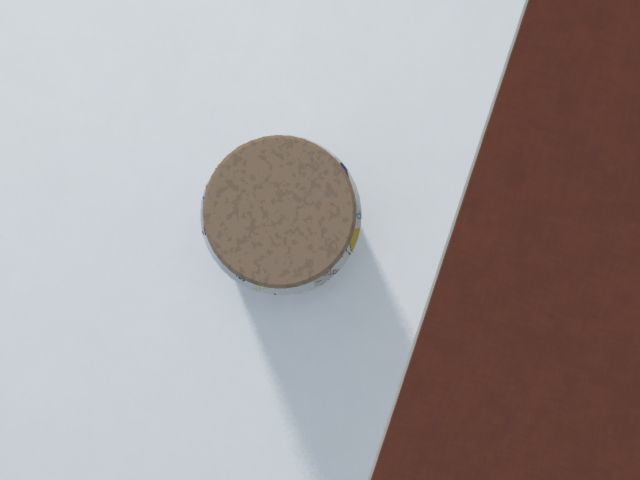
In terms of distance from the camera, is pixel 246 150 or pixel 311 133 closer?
pixel 246 150

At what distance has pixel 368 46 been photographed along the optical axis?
58.4cm

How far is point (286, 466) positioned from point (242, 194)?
0.197 metres

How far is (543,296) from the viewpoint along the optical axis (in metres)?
1.422

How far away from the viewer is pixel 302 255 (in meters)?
0.463

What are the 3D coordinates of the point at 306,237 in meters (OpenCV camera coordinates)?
(-0.007, -0.001, 0.463)

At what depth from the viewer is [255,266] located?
0.462 meters

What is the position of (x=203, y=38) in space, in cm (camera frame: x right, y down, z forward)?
(-7.6, -13.1, 58.5)

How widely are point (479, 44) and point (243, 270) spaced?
0.775 feet

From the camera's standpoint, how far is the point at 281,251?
463 mm

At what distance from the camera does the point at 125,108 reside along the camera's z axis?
58.2cm

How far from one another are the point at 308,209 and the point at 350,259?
11.8 cm

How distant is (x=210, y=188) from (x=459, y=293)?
39.48 inches

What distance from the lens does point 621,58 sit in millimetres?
1445

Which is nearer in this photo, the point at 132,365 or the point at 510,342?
the point at 132,365

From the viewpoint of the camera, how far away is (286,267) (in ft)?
1.517

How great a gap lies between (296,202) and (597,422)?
109.1 cm

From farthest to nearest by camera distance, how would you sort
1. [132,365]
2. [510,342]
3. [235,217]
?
[510,342]
[132,365]
[235,217]

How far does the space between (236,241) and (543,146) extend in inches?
41.83

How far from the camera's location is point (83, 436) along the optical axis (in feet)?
1.868

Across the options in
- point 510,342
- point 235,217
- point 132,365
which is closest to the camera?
point 235,217

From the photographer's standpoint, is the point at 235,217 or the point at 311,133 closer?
the point at 235,217

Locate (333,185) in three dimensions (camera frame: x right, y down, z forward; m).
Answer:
(0.007, -0.028, 0.465)
